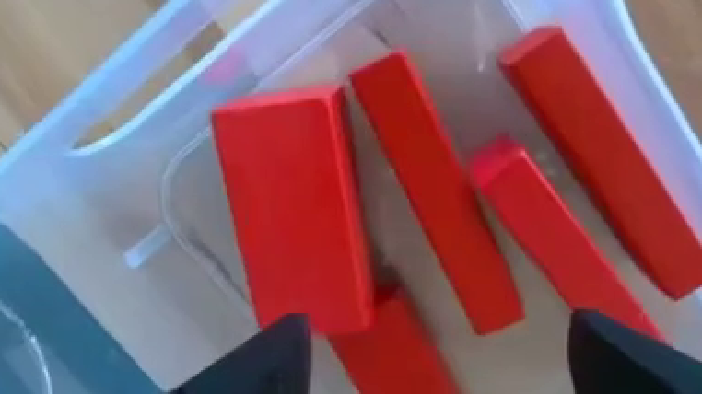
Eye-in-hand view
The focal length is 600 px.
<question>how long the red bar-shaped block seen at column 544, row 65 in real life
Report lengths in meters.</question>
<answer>0.084 m</answer>
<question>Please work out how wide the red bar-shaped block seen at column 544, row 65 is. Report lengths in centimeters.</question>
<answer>1.6 cm</answer>
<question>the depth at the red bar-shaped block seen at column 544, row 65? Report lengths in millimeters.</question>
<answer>149 mm</answer>
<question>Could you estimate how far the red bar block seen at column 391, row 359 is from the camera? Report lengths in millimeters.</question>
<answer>181 mm</answer>
